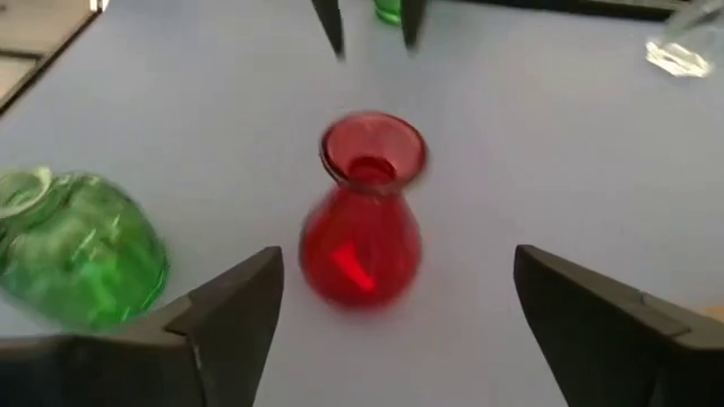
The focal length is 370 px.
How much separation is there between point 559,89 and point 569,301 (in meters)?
0.336

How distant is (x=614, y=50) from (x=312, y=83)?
34.2 cm

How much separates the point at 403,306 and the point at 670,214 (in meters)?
0.220

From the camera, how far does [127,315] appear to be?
190mm

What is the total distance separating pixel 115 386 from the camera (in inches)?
1.72

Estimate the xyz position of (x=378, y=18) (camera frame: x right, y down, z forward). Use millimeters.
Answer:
(20, -203, 405)

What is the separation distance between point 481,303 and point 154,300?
0.611ft

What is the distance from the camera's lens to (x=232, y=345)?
73mm

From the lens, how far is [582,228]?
0.255 meters

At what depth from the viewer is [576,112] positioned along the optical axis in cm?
33.4

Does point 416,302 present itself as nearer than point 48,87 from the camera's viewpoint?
Yes

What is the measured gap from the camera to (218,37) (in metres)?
0.359

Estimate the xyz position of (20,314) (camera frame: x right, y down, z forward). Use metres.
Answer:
(-0.179, 0.060, 0.192)

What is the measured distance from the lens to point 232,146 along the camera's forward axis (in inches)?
10.83

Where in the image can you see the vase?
[362, 226]

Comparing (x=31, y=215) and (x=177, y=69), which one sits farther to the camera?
(x=177, y=69)

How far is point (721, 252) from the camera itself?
0.253 meters

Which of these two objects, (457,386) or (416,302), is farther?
(416,302)
